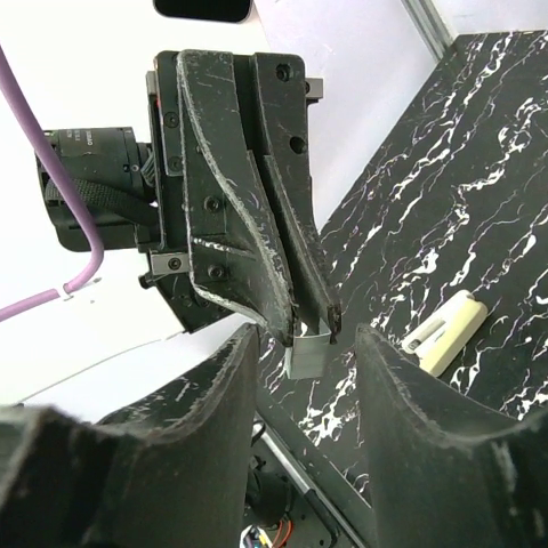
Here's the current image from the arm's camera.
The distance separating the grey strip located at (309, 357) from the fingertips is 0.7 cm.
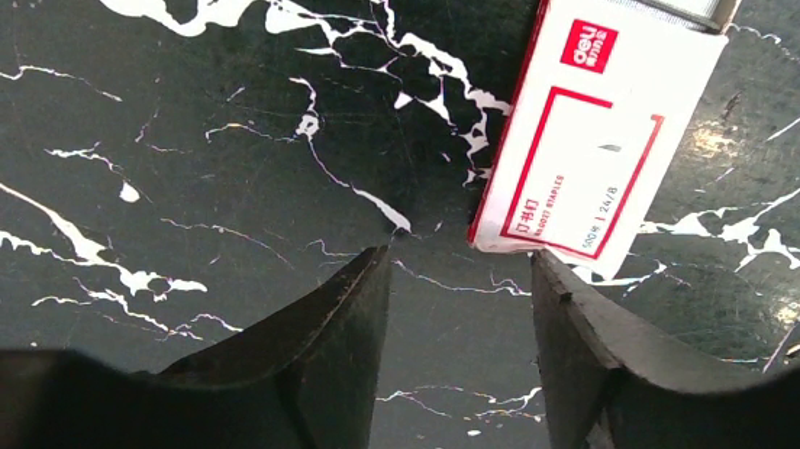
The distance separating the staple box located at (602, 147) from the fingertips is 4.8 cm.
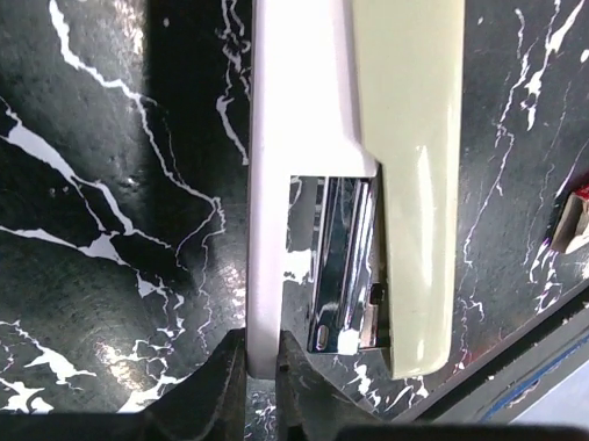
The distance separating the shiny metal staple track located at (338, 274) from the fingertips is 4.7 cm.
